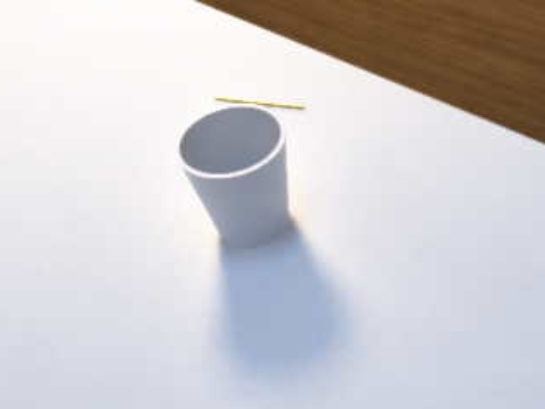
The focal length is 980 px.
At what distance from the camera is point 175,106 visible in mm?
803

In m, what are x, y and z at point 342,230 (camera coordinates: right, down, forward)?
(0.048, 0.018, 0.668)

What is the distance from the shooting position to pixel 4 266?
70.4 cm

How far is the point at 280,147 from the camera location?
2.047ft

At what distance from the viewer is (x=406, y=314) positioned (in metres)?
0.605

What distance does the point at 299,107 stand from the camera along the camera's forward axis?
769 mm

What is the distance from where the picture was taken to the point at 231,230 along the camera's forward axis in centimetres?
65.9

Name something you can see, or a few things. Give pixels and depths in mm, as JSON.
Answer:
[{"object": "cup", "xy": [235, 147], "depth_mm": 681}]

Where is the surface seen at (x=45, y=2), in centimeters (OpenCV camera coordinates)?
(-21.3, -19.0, 95.6)

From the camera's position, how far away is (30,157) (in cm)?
78.8

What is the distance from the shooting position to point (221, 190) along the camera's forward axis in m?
0.624
